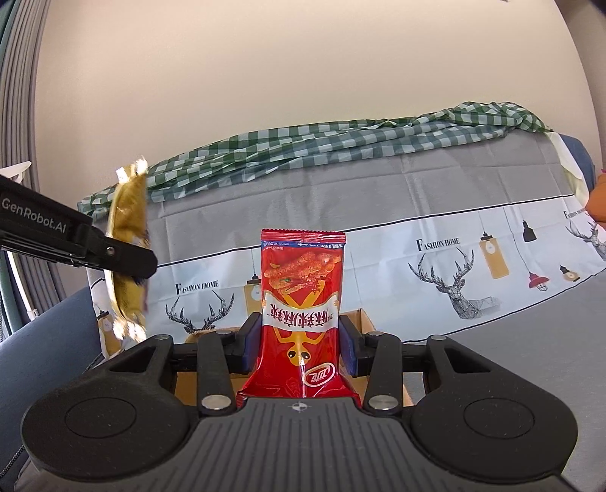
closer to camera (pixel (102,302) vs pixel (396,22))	Pixel (102,302).
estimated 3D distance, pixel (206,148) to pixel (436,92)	80 cm.
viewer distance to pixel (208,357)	8 cm.
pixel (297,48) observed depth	75 cm.
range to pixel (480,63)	76 cm.
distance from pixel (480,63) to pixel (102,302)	152 cm.
